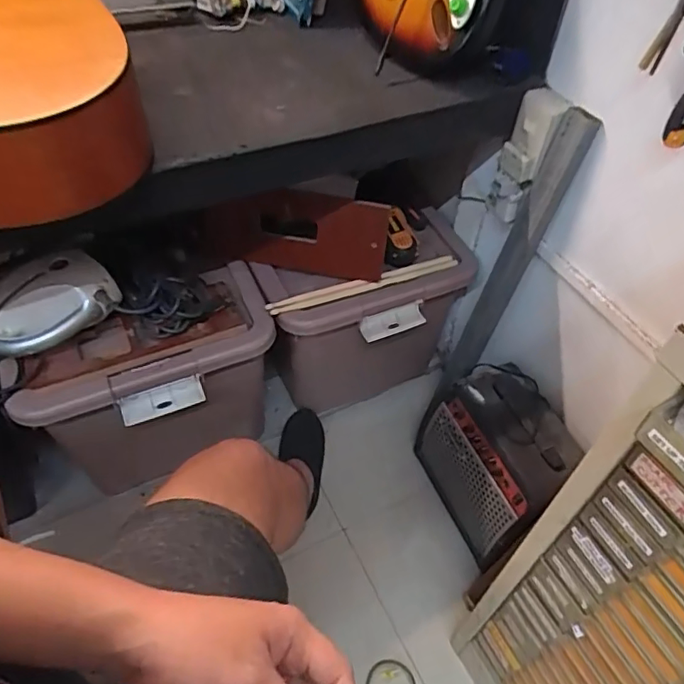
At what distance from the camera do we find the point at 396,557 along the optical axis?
1139 mm

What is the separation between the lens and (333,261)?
1082 millimetres

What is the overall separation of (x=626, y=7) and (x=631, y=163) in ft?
0.650

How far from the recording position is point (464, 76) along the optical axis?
858mm

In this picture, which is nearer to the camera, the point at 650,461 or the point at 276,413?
the point at 650,461

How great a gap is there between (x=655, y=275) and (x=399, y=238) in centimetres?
47.0

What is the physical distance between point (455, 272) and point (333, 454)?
1.609 ft

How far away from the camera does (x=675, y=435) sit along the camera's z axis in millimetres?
387

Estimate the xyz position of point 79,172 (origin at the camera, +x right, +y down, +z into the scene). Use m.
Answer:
(-0.246, -0.160, 0.535)

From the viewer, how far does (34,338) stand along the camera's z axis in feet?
2.848

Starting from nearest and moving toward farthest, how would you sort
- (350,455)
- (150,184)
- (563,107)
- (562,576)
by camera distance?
(562,576) → (150,184) → (563,107) → (350,455)

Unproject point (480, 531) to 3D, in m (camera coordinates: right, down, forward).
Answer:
(0.273, 0.370, 1.089)

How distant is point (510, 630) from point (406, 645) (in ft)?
0.985

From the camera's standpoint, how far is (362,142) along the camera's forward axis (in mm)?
789

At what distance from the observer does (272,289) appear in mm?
1042

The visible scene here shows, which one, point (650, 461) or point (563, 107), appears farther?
point (563, 107)

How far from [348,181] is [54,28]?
56.3 centimetres

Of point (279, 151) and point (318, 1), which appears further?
point (318, 1)

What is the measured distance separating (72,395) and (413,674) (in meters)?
0.752

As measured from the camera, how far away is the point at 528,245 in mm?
957

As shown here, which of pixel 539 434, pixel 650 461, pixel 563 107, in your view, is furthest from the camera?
pixel 539 434

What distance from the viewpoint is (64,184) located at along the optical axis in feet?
1.785

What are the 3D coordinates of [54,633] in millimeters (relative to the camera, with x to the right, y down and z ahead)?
(-172, 175, 350)
